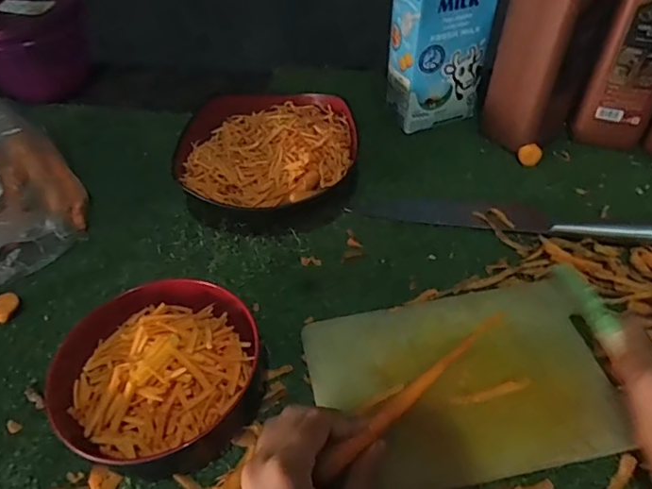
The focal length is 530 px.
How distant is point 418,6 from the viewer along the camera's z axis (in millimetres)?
532

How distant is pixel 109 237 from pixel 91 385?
197mm

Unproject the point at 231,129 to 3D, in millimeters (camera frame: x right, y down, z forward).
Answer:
(-102, -124, 568)

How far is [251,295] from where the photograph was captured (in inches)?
18.60

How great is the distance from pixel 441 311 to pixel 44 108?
57.7cm

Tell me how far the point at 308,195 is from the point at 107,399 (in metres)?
0.238

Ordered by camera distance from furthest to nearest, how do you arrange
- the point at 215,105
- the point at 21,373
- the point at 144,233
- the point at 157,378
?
1. the point at 215,105
2. the point at 144,233
3. the point at 21,373
4. the point at 157,378

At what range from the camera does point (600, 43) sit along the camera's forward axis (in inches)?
21.44

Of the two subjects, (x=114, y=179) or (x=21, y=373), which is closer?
(x=21, y=373)

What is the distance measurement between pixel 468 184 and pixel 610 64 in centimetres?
18.5

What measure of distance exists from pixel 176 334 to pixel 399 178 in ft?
1.019

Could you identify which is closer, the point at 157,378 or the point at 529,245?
the point at 157,378

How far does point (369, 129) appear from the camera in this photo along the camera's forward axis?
0.635m

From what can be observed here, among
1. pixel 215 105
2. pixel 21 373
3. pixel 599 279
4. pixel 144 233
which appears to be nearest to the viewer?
pixel 21 373

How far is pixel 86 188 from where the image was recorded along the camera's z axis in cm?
57.2

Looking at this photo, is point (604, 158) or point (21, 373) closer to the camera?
point (21, 373)

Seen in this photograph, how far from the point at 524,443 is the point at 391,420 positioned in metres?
0.095

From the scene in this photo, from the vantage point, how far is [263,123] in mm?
566

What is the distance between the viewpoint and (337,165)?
1.702 feet

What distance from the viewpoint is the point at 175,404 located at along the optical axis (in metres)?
0.356

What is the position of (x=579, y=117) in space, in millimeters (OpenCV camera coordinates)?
(281, -141, 596)

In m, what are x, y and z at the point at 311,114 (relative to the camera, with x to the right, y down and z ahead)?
(-0.015, -0.139, 0.566)

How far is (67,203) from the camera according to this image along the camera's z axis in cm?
54.5
